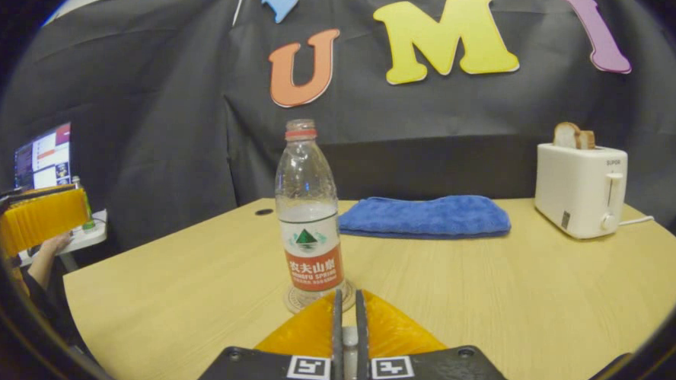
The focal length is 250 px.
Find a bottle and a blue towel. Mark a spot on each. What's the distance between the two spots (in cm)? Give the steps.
Bottle: at (306, 198), depth ≈ 22.7 cm
Blue towel: at (455, 217), depth ≈ 46.8 cm
Offset in the image plane ≈ 26.0 cm
Depth offset = 46.8 - 22.7 = 24.1 cm
Distance = √(offset in the image plane² + depth offset²) = √(26.0² + 24.1²) = 35.5 cm
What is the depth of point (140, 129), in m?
0.769
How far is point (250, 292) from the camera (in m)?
0.318
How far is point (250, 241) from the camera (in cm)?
53.9
